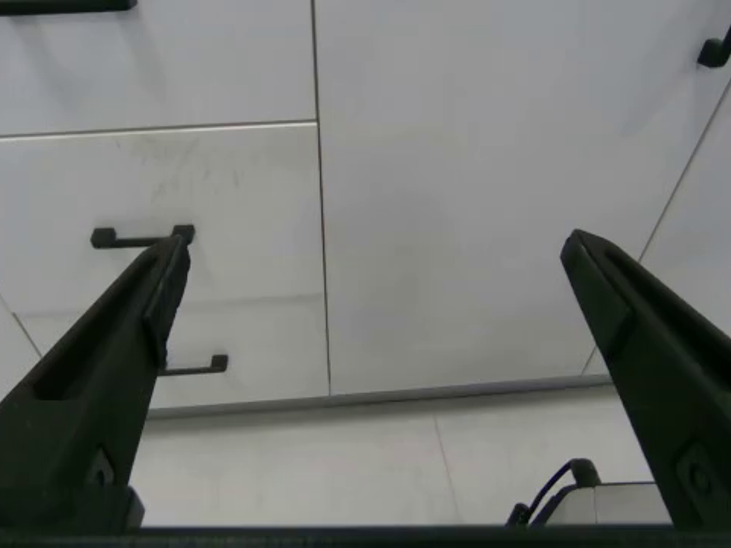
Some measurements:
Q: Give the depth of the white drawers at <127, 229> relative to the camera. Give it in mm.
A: Approx. 515 millimeters.
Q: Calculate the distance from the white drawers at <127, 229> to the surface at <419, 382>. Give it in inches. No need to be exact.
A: Approx. 18 inches.
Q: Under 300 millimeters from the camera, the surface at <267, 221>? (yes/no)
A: No.
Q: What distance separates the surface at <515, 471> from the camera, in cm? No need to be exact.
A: Approx. 78 centimeters.
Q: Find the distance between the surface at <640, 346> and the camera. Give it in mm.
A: Approx. 101 millimeters.
